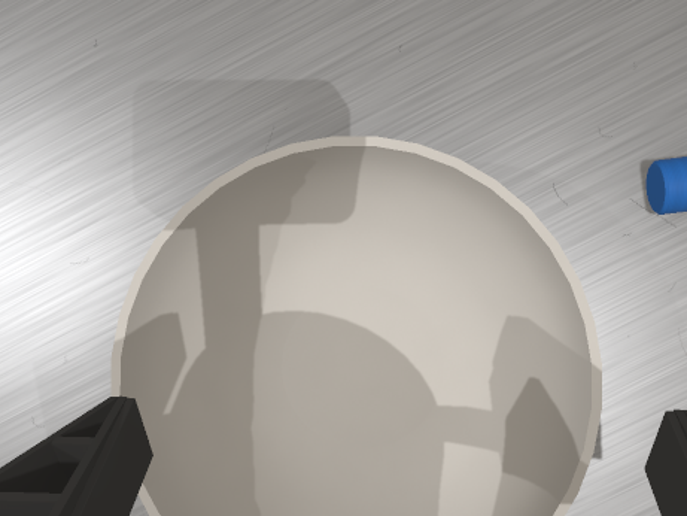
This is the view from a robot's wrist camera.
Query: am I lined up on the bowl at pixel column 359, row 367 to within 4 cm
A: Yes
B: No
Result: B
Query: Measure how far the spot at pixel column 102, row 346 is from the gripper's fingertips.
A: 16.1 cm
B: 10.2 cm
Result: A
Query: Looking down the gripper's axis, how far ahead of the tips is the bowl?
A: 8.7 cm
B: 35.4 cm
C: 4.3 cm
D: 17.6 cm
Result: A
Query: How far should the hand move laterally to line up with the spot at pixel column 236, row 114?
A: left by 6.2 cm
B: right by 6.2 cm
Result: A
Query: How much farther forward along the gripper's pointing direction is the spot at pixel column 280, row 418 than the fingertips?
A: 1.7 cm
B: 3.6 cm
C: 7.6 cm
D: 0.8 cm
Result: C
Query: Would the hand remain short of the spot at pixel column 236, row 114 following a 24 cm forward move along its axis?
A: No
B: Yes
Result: A
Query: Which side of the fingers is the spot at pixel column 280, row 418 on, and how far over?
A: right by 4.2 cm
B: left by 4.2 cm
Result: B
